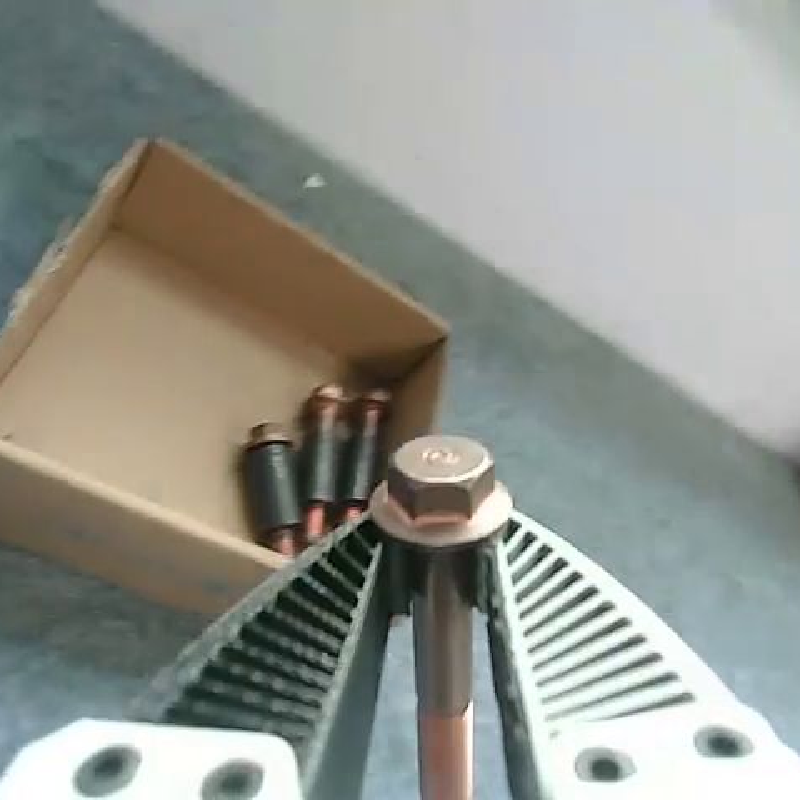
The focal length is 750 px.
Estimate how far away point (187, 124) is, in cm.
39.8
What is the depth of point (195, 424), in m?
0.30
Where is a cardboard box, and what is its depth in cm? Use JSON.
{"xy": [189, 315], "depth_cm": 32.9}
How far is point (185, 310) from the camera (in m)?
0.33
